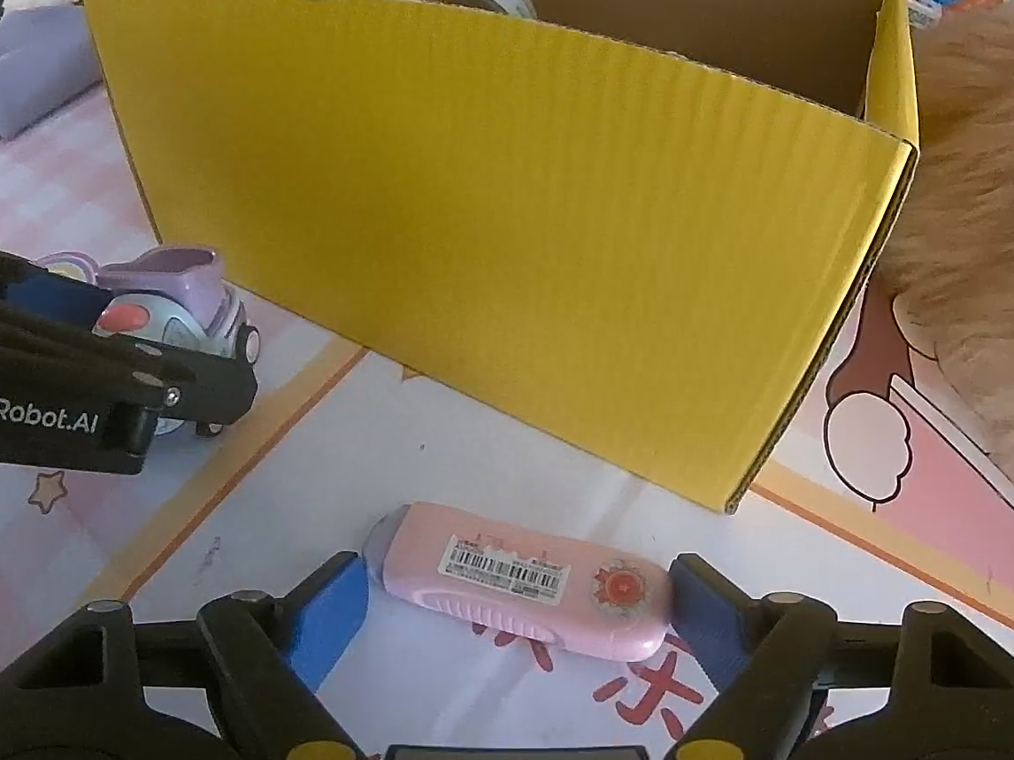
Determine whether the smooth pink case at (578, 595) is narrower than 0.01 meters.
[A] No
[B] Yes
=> A
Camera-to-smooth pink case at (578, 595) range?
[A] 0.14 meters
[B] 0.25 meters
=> A
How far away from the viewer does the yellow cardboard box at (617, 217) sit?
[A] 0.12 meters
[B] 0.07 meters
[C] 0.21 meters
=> A
